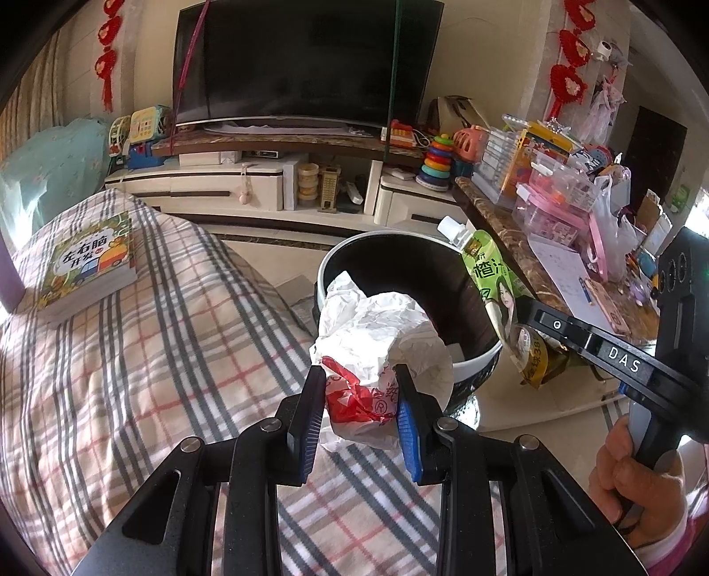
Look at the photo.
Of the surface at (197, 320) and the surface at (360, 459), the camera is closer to the surface at (360, 459).
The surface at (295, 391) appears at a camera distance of 194 millimeters.
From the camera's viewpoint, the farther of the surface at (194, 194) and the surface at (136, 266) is the surface at (194, 194).
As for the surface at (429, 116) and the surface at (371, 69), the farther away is the surface at (429, 116).
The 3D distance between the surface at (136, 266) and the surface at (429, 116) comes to 1348 millimeters.
